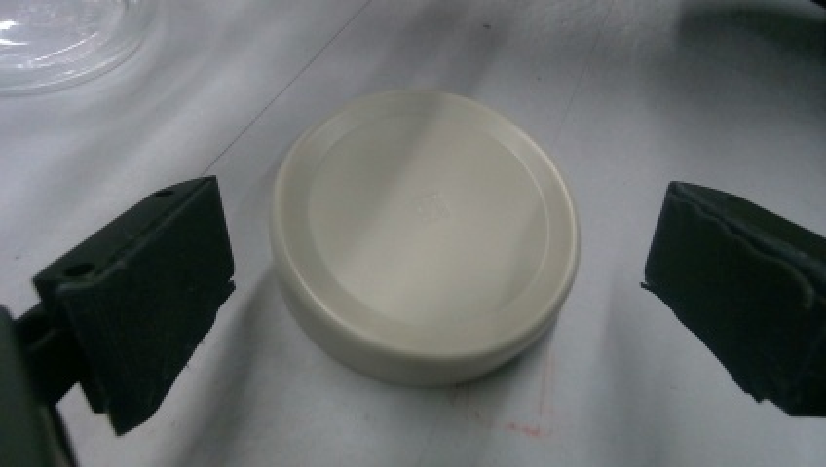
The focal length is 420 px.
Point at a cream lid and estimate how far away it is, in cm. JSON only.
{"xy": [425, 228], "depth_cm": 10.7}
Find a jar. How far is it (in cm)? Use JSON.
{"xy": [59, 37], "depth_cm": 14.1}
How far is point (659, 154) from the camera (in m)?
0.16
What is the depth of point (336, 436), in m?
0.10
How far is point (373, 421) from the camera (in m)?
0.10
